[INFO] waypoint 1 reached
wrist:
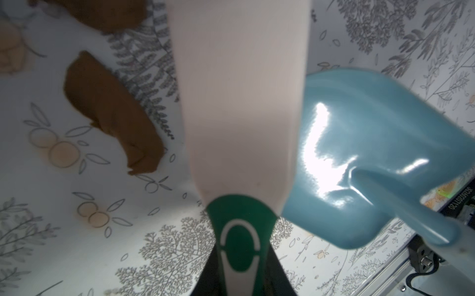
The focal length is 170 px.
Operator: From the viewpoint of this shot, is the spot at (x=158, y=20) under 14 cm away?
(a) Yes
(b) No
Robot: (a) Yes
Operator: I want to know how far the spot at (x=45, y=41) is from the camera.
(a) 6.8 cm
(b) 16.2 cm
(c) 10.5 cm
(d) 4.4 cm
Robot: (a) 6.8 cm
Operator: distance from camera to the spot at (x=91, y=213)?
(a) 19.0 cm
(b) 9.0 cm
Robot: (b) 9.0 cm
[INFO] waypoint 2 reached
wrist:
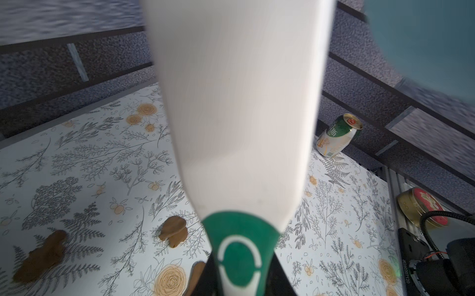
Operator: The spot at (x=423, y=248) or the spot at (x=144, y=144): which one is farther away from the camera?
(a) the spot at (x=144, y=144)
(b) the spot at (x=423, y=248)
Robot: (b) the spot at (x=423, y=248)
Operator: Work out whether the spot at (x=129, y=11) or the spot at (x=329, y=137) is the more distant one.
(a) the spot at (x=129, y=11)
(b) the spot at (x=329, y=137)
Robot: (b) the spot at (x=329, y=137)
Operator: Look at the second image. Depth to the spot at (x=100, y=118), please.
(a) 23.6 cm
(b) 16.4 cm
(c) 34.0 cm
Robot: (c) 34.0 cm
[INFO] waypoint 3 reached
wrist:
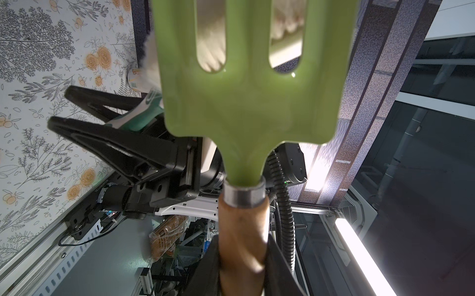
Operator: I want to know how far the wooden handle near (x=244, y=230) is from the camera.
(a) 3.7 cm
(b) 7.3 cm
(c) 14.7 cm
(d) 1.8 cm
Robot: (b) 7.3 cm
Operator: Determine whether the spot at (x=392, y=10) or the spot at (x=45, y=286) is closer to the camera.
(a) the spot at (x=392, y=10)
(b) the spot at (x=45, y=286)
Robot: (b) the spot at (x=45, y=286)
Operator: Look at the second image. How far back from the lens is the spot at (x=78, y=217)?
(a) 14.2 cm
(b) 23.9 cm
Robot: (b) 23.9 cm
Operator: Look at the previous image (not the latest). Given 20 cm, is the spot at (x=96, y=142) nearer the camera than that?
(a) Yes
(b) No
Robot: (b) No
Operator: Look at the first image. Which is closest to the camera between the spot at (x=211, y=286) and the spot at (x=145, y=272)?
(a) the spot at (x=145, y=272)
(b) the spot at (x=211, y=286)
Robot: (b) the spot at (x=211, y=286)
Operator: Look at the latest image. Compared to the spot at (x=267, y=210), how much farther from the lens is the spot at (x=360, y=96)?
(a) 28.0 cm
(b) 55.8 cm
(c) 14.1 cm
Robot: (b) 55.8 cm
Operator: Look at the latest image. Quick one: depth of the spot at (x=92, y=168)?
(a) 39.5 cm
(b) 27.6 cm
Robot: (a) 39.5 cm
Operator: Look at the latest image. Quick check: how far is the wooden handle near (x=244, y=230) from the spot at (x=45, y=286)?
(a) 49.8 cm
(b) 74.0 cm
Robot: (a) 49.8 cm
